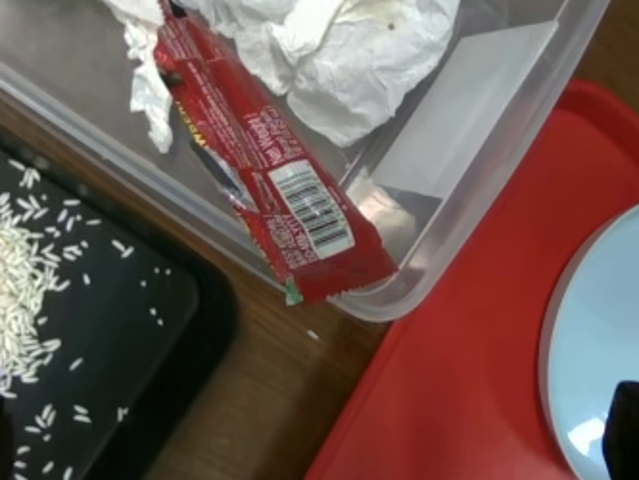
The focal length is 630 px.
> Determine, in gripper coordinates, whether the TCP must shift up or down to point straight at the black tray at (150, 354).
You'd move down.
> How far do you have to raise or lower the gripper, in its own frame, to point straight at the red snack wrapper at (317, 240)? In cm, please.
Move the gripper 2.5 centimeters down.
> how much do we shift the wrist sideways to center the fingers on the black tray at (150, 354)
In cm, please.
My estimate is 7.0 centimeters to the left.
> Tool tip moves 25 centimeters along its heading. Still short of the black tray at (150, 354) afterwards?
no
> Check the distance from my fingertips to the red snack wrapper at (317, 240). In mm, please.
approx 98 millimeters
